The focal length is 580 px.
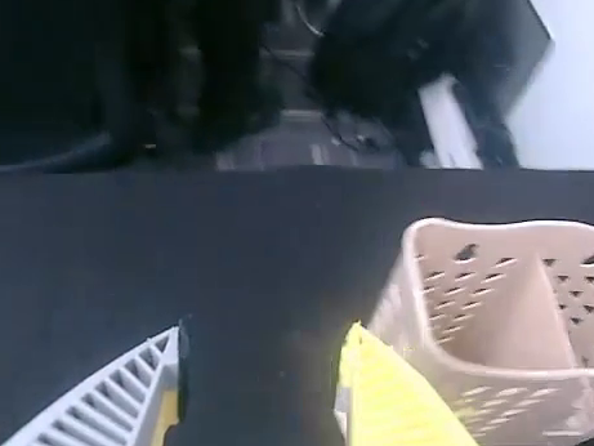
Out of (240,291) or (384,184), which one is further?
(384,184)

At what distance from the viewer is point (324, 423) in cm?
37.6

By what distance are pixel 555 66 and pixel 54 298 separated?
37.27 inches

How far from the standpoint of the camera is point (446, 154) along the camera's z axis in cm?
113.7

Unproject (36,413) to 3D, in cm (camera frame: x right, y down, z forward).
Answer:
(-16.4, 12.0, 35.6)

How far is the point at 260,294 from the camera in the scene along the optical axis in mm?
422

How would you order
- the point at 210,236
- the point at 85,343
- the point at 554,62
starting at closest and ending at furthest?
the point at 85,343 → the point at 210,236 → the point at 554,62

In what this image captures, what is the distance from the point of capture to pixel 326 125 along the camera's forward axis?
1.299 metres

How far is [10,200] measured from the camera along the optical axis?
1.452 ft

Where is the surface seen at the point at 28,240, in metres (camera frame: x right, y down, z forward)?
(-0.201, 0.013, 0.425)

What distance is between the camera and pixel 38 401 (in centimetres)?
36.0

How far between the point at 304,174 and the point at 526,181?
0.605 feet

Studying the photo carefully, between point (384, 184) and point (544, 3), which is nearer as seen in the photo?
point (384, 184)

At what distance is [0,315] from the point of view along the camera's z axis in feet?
1.279

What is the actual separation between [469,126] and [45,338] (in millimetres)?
976

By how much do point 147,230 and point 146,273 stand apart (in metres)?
0.038

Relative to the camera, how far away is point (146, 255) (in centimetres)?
42.9
